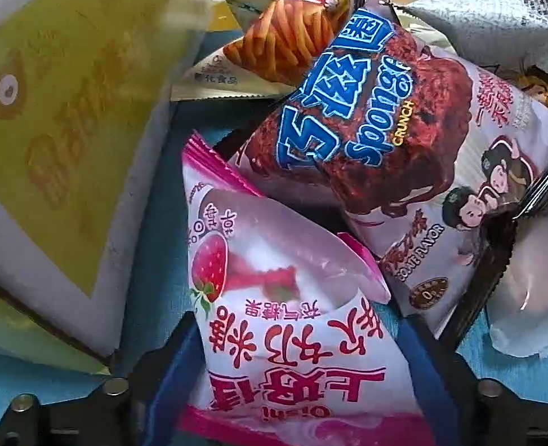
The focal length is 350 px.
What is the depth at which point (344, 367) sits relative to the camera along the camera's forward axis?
8.3 centimetres

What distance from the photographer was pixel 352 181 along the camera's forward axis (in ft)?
0.327

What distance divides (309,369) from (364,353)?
15 millimetres

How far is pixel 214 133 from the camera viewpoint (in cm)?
19.0

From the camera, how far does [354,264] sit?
3.73 inches

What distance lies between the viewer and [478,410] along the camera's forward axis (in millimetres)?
60

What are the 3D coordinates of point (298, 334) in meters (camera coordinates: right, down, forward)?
(0.006, 0.028, 0.084)

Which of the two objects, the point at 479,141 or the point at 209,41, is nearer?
the point at 479,141

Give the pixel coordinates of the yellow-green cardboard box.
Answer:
(22, 122)

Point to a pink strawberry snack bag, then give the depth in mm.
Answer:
[293,336], 84 mm

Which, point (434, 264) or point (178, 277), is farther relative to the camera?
point (178, 277)

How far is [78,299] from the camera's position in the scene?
0.301 ft

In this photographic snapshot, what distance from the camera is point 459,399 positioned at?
0.205 feet

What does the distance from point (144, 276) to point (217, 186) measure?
0.056 metres

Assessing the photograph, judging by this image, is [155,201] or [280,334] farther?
[155,201]

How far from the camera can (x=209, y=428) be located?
86 mm

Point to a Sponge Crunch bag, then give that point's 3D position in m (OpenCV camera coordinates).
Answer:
(388, 139), at (0.032, -0.024, 0.093)

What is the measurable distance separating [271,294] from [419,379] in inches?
1.79

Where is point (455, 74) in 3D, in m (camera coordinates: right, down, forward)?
(0.056, -0.048, 0.092)

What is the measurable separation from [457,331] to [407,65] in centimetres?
9.4
